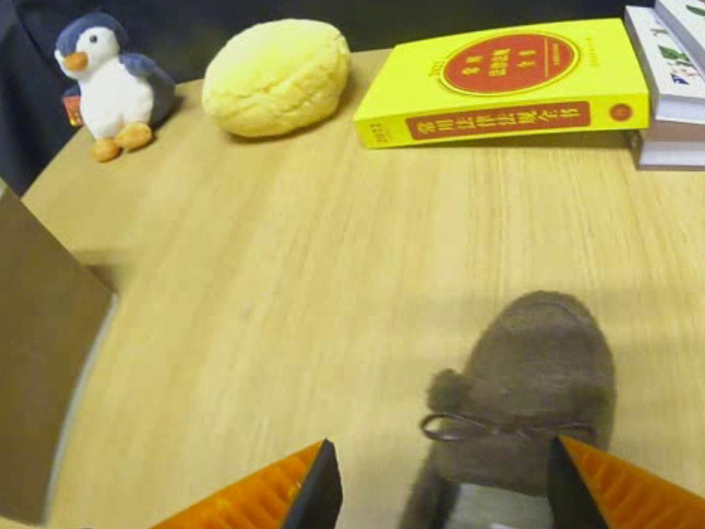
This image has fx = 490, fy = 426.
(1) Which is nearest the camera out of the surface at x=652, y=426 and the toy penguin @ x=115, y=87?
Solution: the surface at x=652, y=426
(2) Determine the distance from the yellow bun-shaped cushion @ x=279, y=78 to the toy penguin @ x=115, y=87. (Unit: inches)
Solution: 11.2 inches
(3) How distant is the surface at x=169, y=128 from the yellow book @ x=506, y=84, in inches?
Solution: 18.1 inches
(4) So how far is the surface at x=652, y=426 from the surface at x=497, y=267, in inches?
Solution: 6.5 inches
